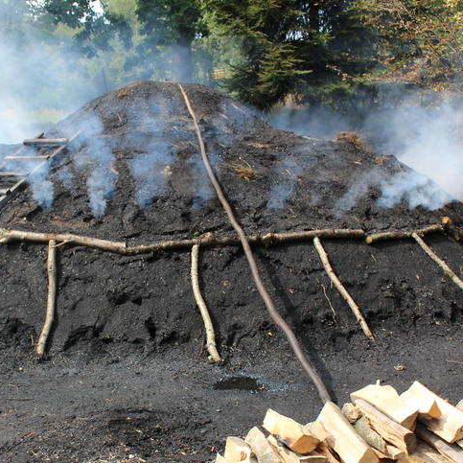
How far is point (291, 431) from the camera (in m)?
3.137
